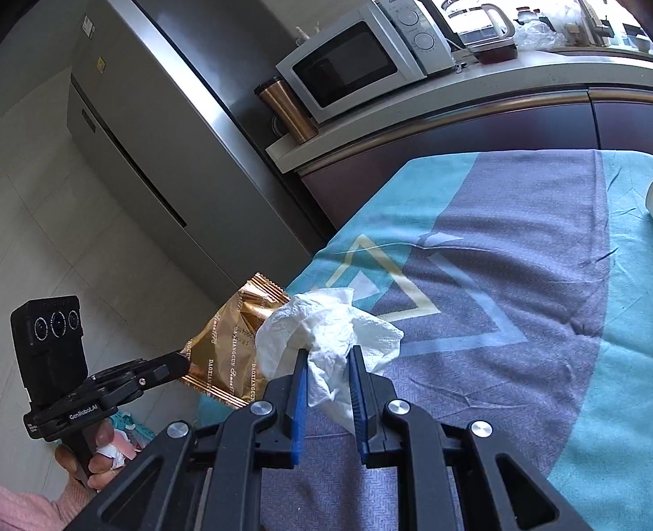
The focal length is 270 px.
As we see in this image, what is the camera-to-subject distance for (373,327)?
11.8cm

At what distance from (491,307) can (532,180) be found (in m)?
0.163

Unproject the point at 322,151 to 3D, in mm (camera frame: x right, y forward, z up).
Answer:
(-9, 614, 273)

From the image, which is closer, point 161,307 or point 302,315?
point 302,315

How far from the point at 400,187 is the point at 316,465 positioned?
0.330 meters

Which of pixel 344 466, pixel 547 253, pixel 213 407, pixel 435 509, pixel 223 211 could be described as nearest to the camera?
pixel 435 509

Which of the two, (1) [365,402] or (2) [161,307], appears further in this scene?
(2) [161,307]

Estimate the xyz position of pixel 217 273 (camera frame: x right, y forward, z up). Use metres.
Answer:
(-0.483, 1.140, -0.027)

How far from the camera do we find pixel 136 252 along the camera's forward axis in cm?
116.0

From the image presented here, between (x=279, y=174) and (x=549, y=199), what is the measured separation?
652 mm

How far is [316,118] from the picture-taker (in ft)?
2.477

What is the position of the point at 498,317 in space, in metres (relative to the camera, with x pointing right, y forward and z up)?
(0.109, 0.145, -0.031)

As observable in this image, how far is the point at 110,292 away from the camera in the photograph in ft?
3.381

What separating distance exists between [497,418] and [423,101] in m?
0.516

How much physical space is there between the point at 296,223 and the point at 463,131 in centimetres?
49.2

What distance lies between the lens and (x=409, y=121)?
0.479m

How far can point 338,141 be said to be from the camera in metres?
0.576

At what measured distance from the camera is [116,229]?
3.566ft

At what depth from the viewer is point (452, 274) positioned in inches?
7.57

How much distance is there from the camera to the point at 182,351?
0.584 ft

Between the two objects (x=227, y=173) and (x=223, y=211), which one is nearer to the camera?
(x=227, y=173)

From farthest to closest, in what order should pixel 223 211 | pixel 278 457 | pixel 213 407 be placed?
pixel 223 211
pixel 213 407
pixel 278 457

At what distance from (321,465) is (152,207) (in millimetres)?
1174
